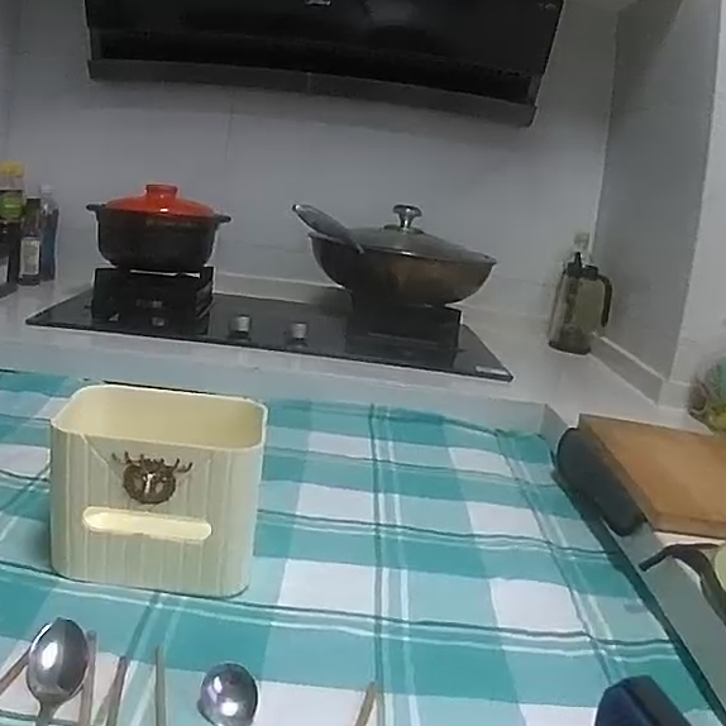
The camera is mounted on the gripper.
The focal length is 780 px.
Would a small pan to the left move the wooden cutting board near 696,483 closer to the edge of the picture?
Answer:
Yes.
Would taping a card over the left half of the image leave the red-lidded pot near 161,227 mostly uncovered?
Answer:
No.
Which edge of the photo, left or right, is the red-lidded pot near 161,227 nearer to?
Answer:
Left.
